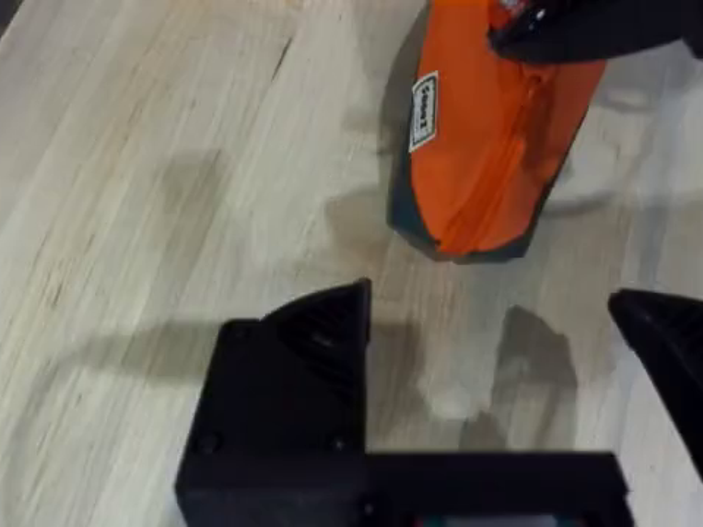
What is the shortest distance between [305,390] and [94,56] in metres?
0.247

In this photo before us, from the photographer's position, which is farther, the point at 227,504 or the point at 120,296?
the point at 120,296

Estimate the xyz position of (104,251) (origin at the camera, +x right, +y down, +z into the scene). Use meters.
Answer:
(-0.123, -0.006, 0.271)

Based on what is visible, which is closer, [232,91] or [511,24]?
[511,24]

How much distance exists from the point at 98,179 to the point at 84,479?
14.5 centimetres

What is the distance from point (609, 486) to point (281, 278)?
202 mm

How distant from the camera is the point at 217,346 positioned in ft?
0.508

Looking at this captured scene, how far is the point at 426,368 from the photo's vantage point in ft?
0.915

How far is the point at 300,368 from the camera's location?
14.6 centimetres

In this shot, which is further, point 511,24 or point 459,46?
point 459,46

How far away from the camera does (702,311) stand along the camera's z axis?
0.571ft

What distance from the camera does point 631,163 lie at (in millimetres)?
325

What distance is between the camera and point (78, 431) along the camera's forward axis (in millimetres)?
251

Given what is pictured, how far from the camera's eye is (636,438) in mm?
285

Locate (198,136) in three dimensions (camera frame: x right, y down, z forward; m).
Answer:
(-0.082, -0.068, 0.292)

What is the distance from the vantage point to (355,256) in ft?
0.943

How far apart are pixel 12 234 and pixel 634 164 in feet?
1.147
